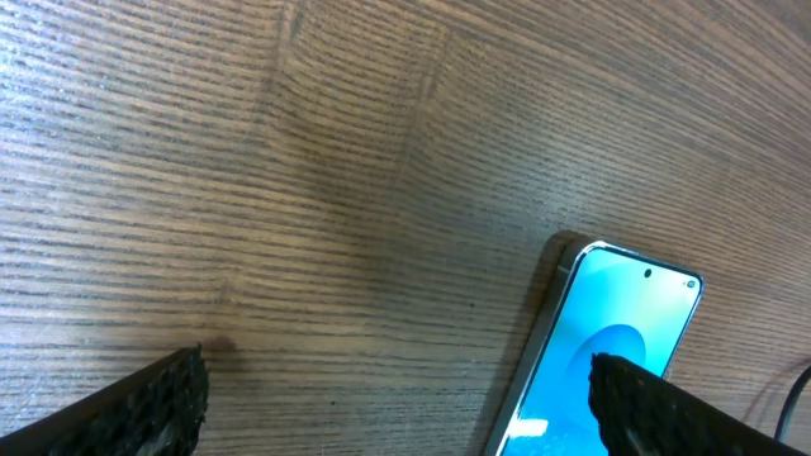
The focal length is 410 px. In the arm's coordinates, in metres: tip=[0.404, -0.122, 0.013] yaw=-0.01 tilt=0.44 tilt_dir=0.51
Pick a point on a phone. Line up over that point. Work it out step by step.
Phone: at (621, 303)
Where the gripper would land: (369, 326)
Gap right in the picture ≈ 0.090 m
Gap up in the picture ≈ -0.003 m
Picture right, in the arm's axes = (cos(yaw), sin(yaw)) = (cos(-0.01), sin(-0.01)) = (1.000, -0.010)
Picture up, in the arm's axes = (-sin(yaw), cos(yaw)) = (0.010, 1.000)
Move = gap right * picture right + gap up * picture up = 0.090 * (1.000, -0.010) + (-0.003) * (0.010, 1.000) = (0.090, -0.004) m
Goal = tip + move = (0.404, -0.122) + (0.090, -0.004) = (0.494, -0.126) m
Distance to move = sqrt(0.090^2 + (-0.004)^2) = 0.090 m
Lined up before the move (within 0.02 m)? 0.090 >= 0.02, so no
